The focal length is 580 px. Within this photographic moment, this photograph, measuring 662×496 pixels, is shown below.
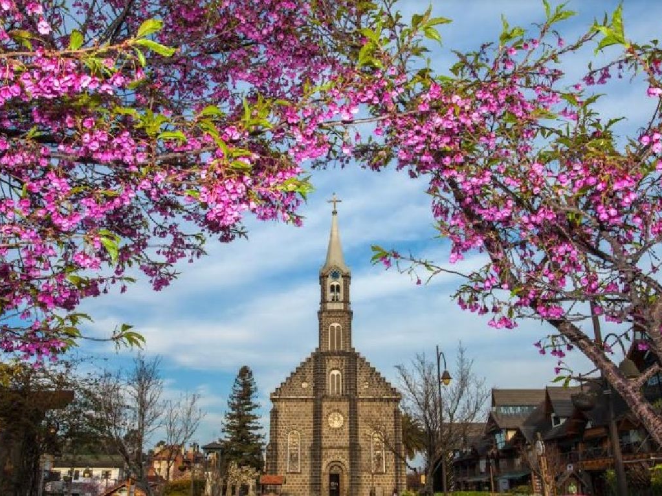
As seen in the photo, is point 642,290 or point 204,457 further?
point 204,457

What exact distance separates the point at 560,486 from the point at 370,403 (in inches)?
696

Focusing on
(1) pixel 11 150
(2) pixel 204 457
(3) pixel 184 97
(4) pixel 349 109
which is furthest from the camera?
(2) pixel 204 457

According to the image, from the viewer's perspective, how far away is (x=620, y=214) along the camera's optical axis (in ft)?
18.9

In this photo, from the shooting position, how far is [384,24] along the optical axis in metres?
5.86

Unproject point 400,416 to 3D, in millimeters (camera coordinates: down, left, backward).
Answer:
(13710, -5638, -47409)

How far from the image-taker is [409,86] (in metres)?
5.52

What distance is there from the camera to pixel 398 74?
5.37 metres

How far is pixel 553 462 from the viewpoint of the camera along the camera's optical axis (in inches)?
1404

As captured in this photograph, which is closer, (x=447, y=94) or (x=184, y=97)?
(x=447, y=94)

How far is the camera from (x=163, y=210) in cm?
623

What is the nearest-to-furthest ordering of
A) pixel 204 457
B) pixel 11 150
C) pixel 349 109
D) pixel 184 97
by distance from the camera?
1. pixel 11 150
2. pixel 349 109
3. pixel 184 97
4. pixel 204 457

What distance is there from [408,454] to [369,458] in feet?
65.5

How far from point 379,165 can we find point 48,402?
21.9 m

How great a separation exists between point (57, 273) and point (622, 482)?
37.4 ft

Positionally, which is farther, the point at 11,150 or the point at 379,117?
the point at 379,117

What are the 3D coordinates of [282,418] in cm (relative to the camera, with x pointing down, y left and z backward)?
(1392, 398, -4740)

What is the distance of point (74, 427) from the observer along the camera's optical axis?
977 inches

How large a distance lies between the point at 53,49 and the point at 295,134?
1883 mm

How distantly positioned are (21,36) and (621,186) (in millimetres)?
4819

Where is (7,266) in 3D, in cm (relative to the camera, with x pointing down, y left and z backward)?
(15, 276, -489)

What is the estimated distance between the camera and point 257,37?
247 inches

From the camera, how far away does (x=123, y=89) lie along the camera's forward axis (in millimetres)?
5317
